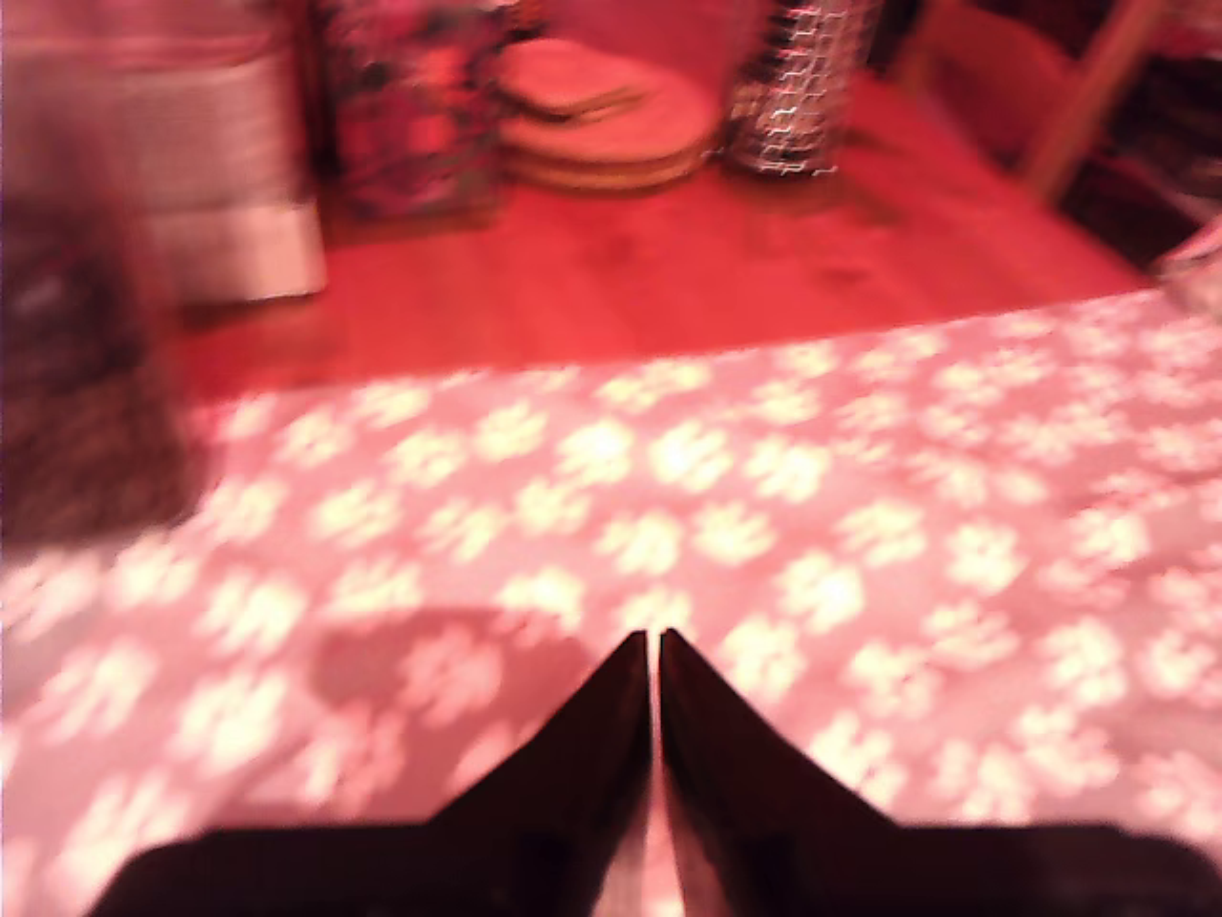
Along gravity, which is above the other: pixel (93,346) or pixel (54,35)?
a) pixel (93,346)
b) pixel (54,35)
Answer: b
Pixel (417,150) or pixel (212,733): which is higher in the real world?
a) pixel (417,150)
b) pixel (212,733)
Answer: a
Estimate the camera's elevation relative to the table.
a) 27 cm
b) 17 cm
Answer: a
